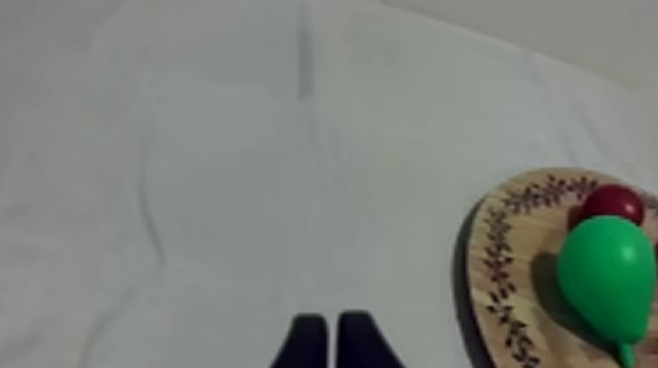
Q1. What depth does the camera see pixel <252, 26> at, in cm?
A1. 56.1 centimetres.

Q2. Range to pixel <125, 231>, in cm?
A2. 36.6 centimetres.

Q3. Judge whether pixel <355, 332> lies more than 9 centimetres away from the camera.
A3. Yes.

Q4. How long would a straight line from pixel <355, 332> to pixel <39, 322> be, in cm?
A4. 24.8 centimetres.

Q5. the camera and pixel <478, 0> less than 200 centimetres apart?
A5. Yes.

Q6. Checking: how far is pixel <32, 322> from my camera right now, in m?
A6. 0.308 metres.

